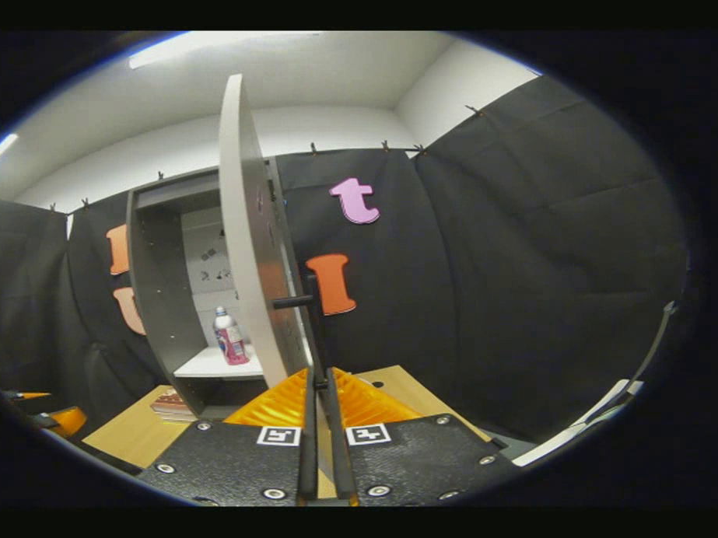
What's the range from the camera to the spot at pixel 442,417? (in centimetres) A rough figure will do. Return JSON.
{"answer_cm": 7}
Depth reading at the spot at pixel 263,413? (in centimetres) A rough figure will do. Return JSON.
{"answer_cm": 8}
How far would I have to move to get from the spot at pixel 430,438 to the spot at pixel 212,425 in a straight line? (in centimetres) A rough figure will do. Return JSON.
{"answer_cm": 8}
Using depth, how far is the spot at pixel 442,417 from the spot at pixel 246,418? (in centimetres) A rough figure will do. Return JSON.
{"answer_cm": 8}
Which object has the greater depth, the spot at pixel 253,406 or the spot at pixel 212,425? Return JSON.
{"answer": "spot at pixel 253,406"}
Let me know the depth of the spot at pixel 430,438. (in centimetres) A rough figure will do. Return JSON.
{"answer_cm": 6}
need distance the spot at pixel 237,444 to the spot at pixel 263,413
(in centimetres) A rough figure will do. Return JSON.
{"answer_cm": 3}
